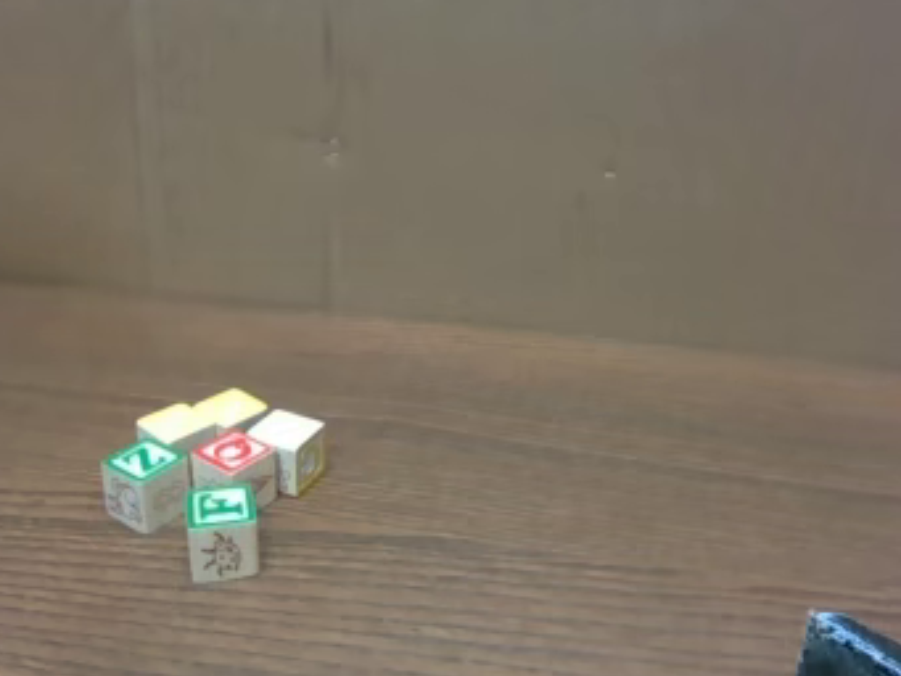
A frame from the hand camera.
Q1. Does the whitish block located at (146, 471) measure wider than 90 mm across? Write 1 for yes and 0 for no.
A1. 0

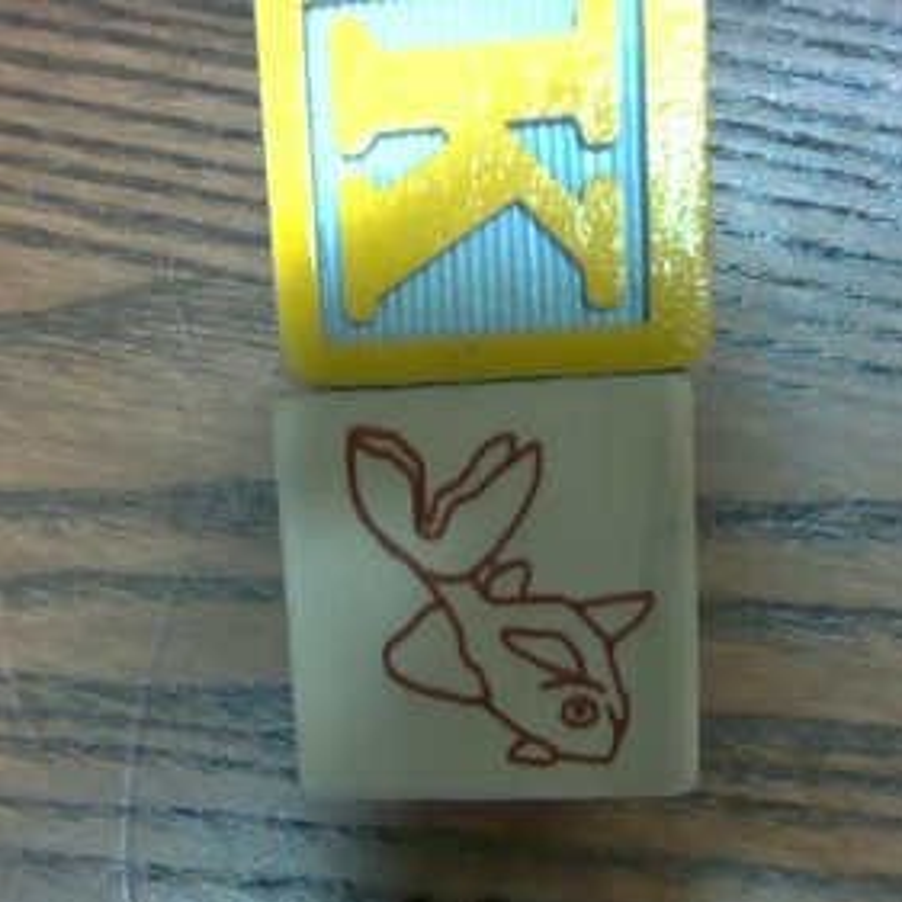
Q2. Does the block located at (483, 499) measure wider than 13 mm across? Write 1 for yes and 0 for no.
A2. 1

